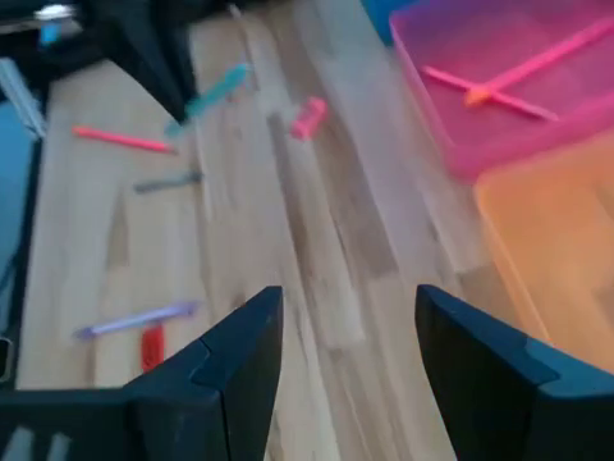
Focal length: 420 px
> Which of these is closer to the viewer: pixel column 51, row 137 or pixel column 282, row 434?
Pixel column 282, row 434.
> Which of these is closer to the viewer: pixel column 279, row 206 or pixel column 250, row 415?
Pixel column 250, row 415.
> what is distance of pixel column 500, row 95 to the camera
Use inches.
Roughly 16.0 inches.
> Could you estimate how far pixel column 141, row 251 is from the camera (inches)?
Roughly 17.7 inches.
> Based on this photo, what's the distance between pixel column 141, row 251 and pixel column 282, row 434 (inches)?
Roughly 9.5 inches.
> Tell me how far into the scene pixel column 229, row 237 sits, measured from the camera. Use inches.
Roughly 16.8 inches.
